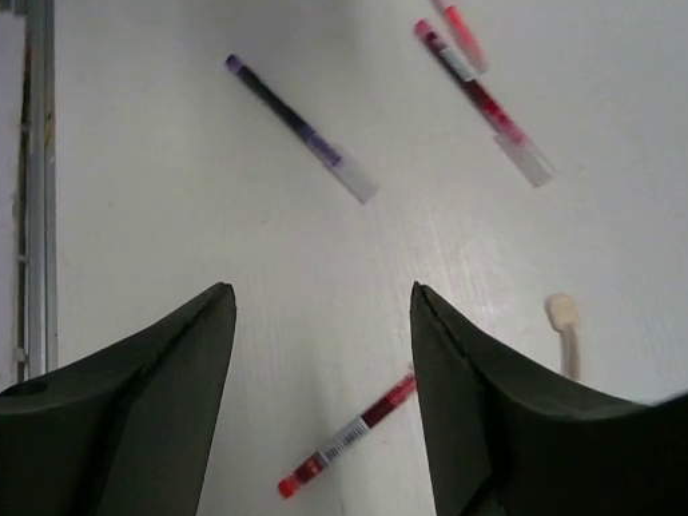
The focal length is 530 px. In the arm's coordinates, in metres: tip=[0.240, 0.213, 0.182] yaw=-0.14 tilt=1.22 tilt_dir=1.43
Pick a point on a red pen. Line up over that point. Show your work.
Red pen: pixel (357, 431)
Where the gripper would land: (337, 359)
Gap right in the image ≈ 0.012 m
Gap up in the image ≈ -0.040 m
Image right, in the arm's axes = (cos(yaw), sin(yaw)) = (cos(-0.14), sin(-0.14)) = (0.990, -0.140)
Image up, in the arm's axes = (-sin(yaw), cos(yaw)) = (0.140, 0.990)
Move = gap right × image right + gap up × image up = 0.012 × (0.990, -0.140) + (-0.040) × (0.140, 0.990) = (0.006, -0.041) m
Goal = tip + move = (0.240, 0.213) + (0.006, -0.041) = (0.246, 0.172) m
Length of the move = √(0.006² + (-0.041)²) = 0.041 m
Lined up before the move (within 0.02 m)? 0.041 ≥ 0.02, so no
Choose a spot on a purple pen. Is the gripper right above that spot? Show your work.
Purple pen: pixel (338, 163)
Where the gripper would land: (337, 359)
Gap right in the image ≈ 0.001 m
Gap up in the image ≈ 0.122 m
Image right, in the arm's axes = (cos(yaw), sin(yaw)) = (cos(-0.14), sin(-0.14)) = (0.990, -0.140)
Image up, in the arm's axes = (-sin(yaw), cos(yaw)) = (0.140, 0.990)
Move = gap right × image right + gap up × image up = 0.001 × (0.990, -0.140) + 0.122 × (0.140, 0.990) = (0.018, 0.121) m
Goal = tip + move = (0.240, 0.213) + (0.018, 0.121) = (0.258, 0.334) m
Length of the move = √(0.018² + 0.121²) = 0.122 m
Lined up (within 0.02 m)? 0.122 ≥ 0.02, so no
